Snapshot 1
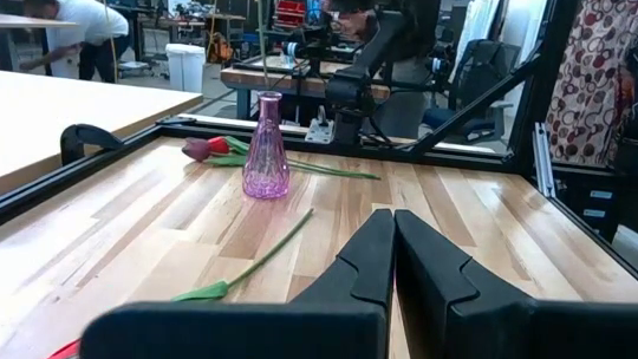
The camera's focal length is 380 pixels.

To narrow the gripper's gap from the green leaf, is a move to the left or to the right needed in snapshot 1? left
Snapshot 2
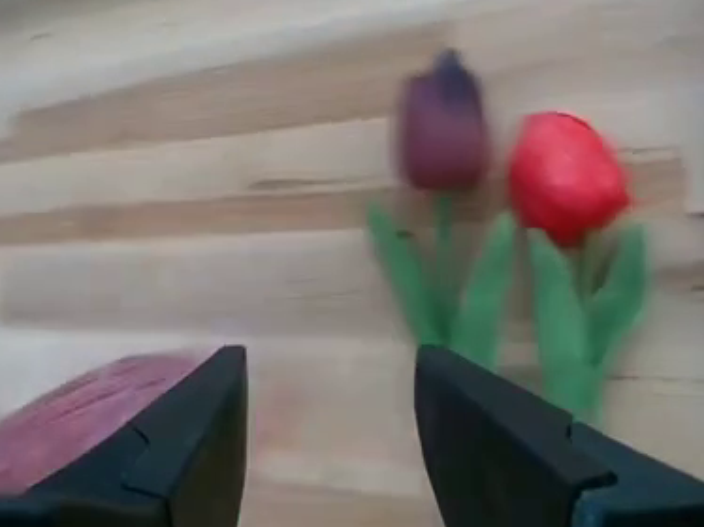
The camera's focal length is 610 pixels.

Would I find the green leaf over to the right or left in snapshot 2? right
